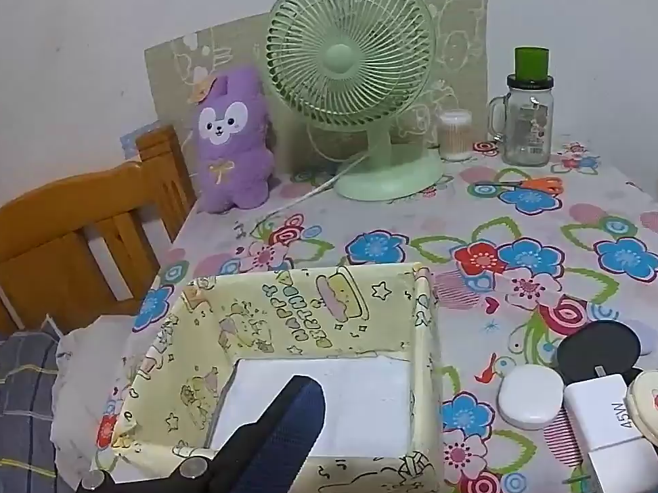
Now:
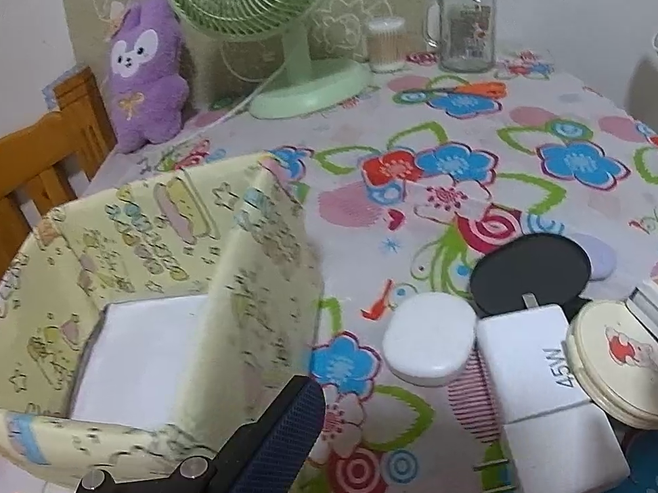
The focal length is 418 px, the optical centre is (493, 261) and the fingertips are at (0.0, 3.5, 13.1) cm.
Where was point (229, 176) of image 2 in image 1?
[387, 277]
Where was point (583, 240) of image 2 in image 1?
[633, 325]
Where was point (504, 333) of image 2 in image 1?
[584, 393]
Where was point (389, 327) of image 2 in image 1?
[501, 390]
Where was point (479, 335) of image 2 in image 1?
[566, 395]
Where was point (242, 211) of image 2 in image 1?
[419, 311]
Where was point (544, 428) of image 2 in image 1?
[613, 454]
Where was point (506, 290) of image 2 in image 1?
[583, 363]
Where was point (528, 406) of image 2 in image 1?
[602, 440]
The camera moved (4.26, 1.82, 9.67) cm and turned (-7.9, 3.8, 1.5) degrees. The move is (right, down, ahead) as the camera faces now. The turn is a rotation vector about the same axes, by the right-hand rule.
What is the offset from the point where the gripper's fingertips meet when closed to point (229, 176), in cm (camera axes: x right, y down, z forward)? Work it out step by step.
Match in image 1: (387, 277)
Lens distortion: too large to triangulate
Depth by eye ≈ 18.2 cm
Right of the camera ≈ -13.7 cm
Down from the camera ≈ -4.4 cm
Offset = (right, down, depth) - fingertips = (-13.7, -4.4, 18.2) - (0.0, 3.5, 13.1) = (-13.7, -7.9, 5.1) cm
Would the fingertips close on that exact spot? no
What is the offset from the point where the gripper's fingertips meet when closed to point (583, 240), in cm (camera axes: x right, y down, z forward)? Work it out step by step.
Match in image 1: (633, 325)
Lens distortion: too large to triangulate
Depth by eye ≈ 27.6 cm
Right of the camera ≈ 6.1 cm
Down from the camera ≈ -1.4 cm
Offset = (right, down, depth) - fingertips = (6.1, -1.4, 27.6) - (0.0, 3.5, 13.1) = (6.1, -4.9, 14.5) cm
Would the fingertips close on that exact spot? no
